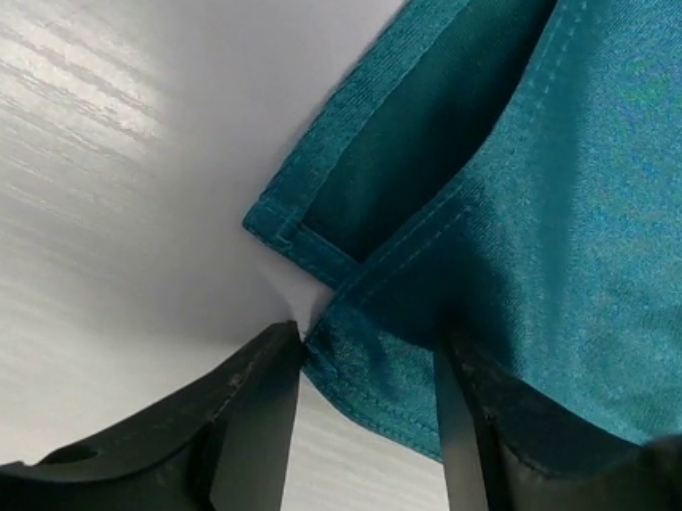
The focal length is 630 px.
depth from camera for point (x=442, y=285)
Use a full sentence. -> The depth at point (x=442, y=285) is 0.14 metres.
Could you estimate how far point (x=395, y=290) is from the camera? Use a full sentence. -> Point (x=395, y=290) appears at a camera distance of 0.14 metres.
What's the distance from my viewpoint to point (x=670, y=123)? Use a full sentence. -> The depth at point (x=670, y=123) is 0.13 metres.
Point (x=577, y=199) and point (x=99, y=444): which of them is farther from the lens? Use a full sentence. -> Of point (x=577, y=199) and point (x=99, y=444), the more distant from the viewpoint is point (x=577, y=199).
